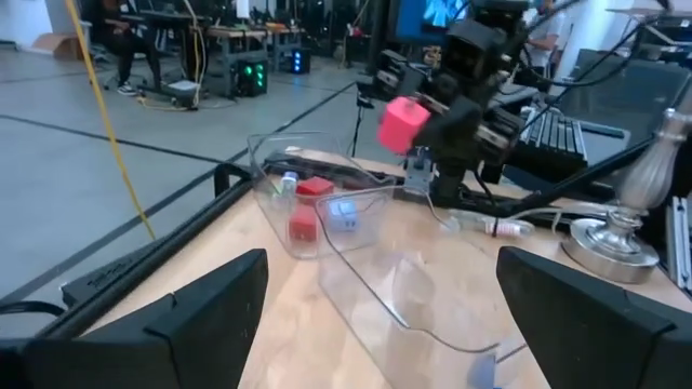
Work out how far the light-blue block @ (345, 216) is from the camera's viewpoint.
51.2 cm

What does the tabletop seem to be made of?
Light-coloured wood

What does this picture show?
A robot workspace with a wooden tabletop holding clear bins and some colourful blocks, with a dark robot arm behind them and an office or lab in the background.

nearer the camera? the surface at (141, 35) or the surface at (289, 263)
the surface at (289, 263)

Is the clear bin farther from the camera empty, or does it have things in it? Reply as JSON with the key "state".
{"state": "has things in it"}

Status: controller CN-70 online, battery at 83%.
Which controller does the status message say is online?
CN-70

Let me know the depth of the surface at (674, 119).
46.1 cm

